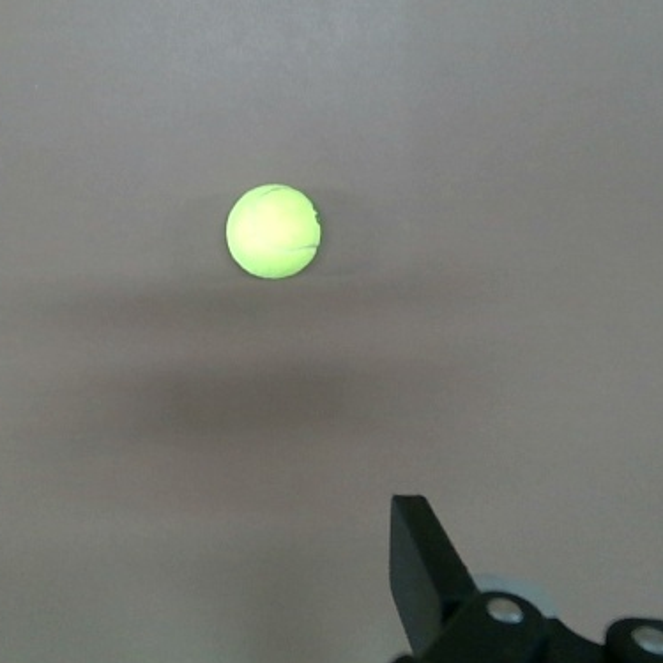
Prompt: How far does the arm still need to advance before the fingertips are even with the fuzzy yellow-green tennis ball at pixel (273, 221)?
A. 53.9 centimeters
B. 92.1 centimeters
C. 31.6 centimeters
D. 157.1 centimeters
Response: C

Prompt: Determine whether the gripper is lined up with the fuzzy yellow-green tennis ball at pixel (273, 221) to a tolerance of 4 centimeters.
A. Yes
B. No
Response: B

